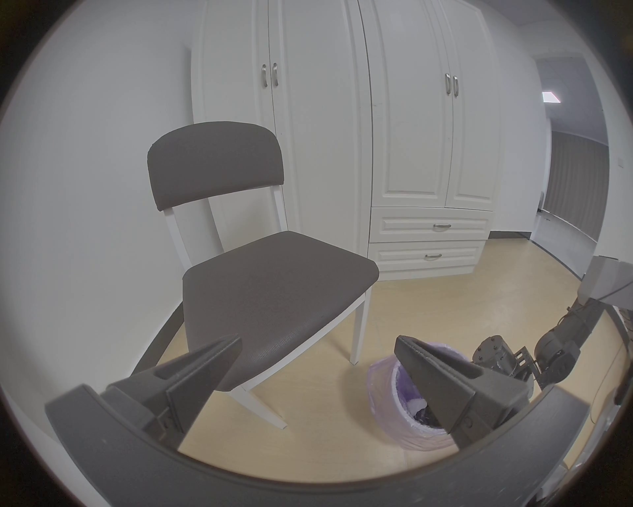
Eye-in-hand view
- Distance from point x=344, y=294 to point x=314, y=97?
Options: 44.4 centimetres | 73.9 centimetres | 123.1 centimetres
- 73.9 centimetres
- Distance from point x=211, y=194 to point x=212, y=237?
Options: 174.4 centimetres | 798.2 centimetres | 373.1 centimetres | 81.5 centimetres
- 81.5 centimetres
- Distance from point x=273, y=117 to point x=306, y=331?
Options: 168.9 centimetres | 77.6 centimetres
- 77.6 centimetres
- Under 70 centimetres from the camera, point x=211, y=194?
Options: Yes | No
- Yes
- Depth reading at point x=344, y=294?
Options: 41.0 centimetres | 20.5 centimetres | 57.9 centimetres | 29.0 centimetres
- 29.0 centimetres
- Quick one: depth of point x=306, y=331?
Options: 23.6 centimetres | 51.2 centimetres
- 23.6 centimetres
- Could you check if point x=282, y=399 is closer to the camera than 76 centimetres?
Options: Yes | No
- Yes
